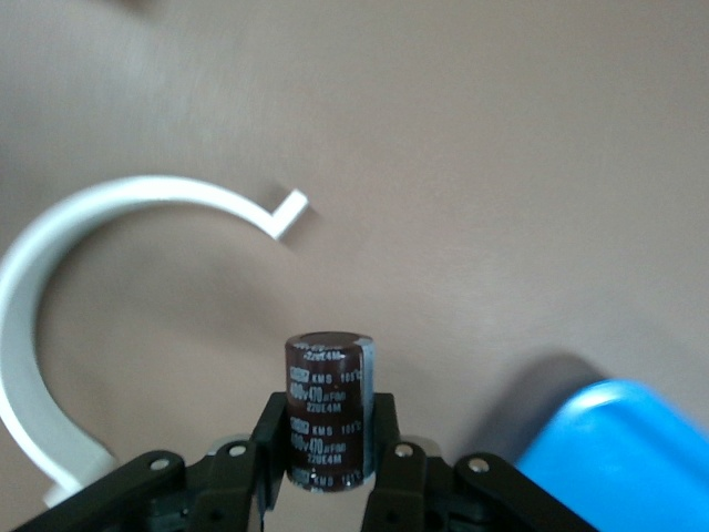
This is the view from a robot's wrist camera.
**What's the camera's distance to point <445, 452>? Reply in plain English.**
The depth at point <445, 452> is 0.26 m.

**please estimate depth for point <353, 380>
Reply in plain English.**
The distance from the camera to point <353, 380> comes out to 0.13 m.

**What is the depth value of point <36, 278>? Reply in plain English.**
The range from the camera to point <36, 278> is 0.21 m.

